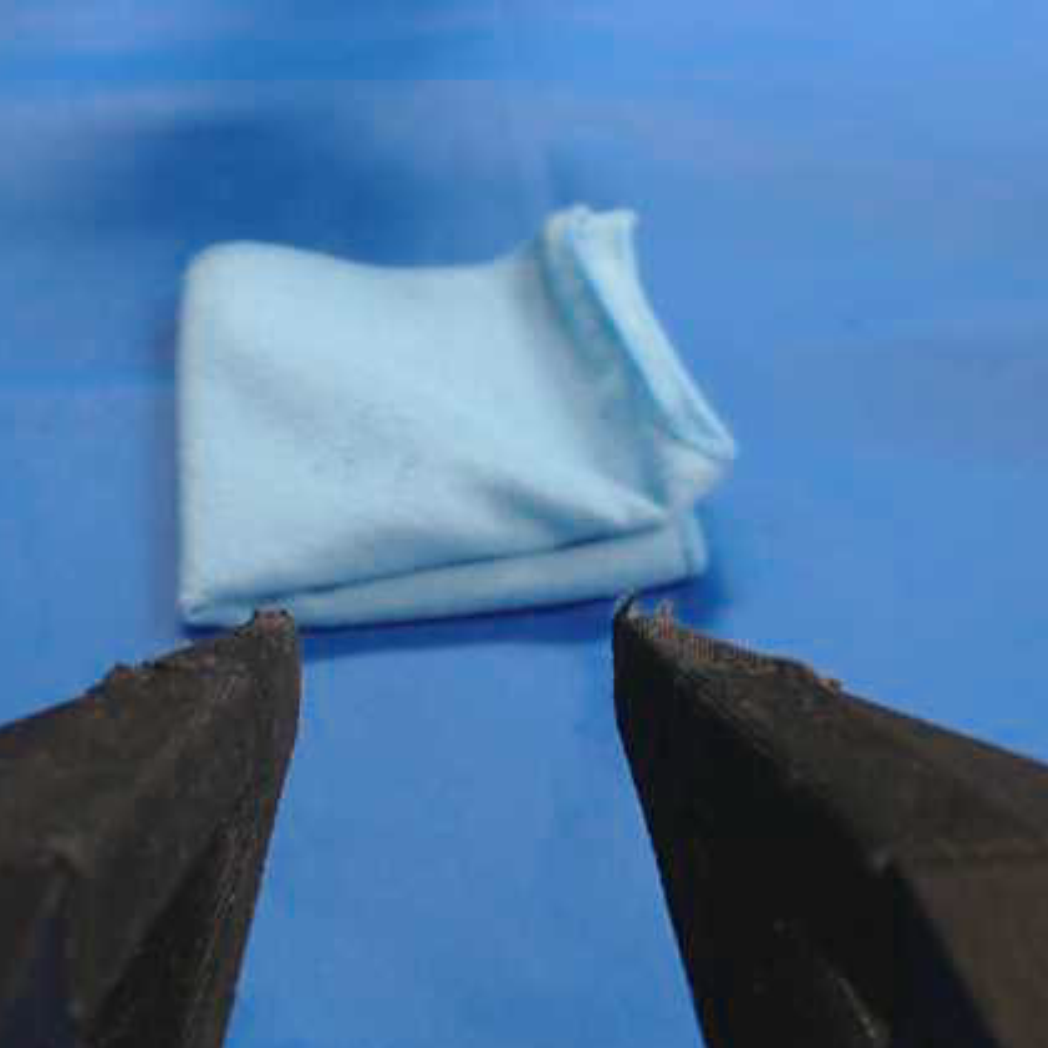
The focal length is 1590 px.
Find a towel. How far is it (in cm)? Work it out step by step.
Position in the image: (417, 442)
Edge pixels: (179, 445), (700, 392)
Span in pixels = sqrt((700 - 179)^2 + (445 - 392)^2) = 524 px
Physical span ≈ 14.6 cm
Depth = focal length * physical span / span in pixels = 1590 * 14.6 / 524 = 44.3 cm
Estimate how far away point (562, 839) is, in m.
0.363
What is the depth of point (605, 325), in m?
0.468
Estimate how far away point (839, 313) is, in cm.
50.5
